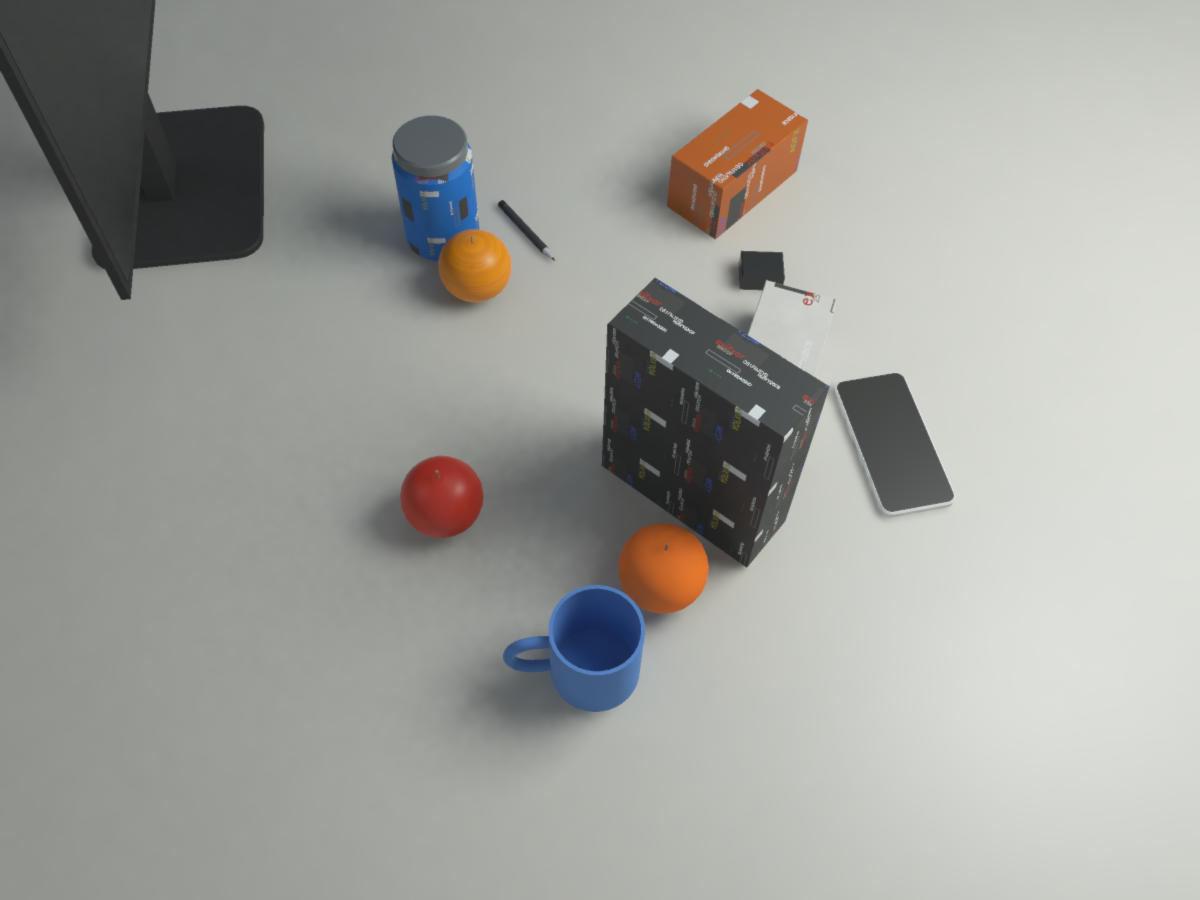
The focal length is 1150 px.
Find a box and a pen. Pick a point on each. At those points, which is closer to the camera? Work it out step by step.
Box: at (705, 419), depth ≈ 87.0 cm
Pen: at (525, 228), depth ≈ 118.6 cm
Compare the depths: 87.0 < 118.6
Closer: box
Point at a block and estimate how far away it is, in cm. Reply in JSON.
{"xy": [760, 269], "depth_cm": 114.5}
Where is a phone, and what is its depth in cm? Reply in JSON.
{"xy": [893, 445], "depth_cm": 105.5}
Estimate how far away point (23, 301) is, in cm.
113.4
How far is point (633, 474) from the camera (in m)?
1.015
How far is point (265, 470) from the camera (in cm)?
103.8
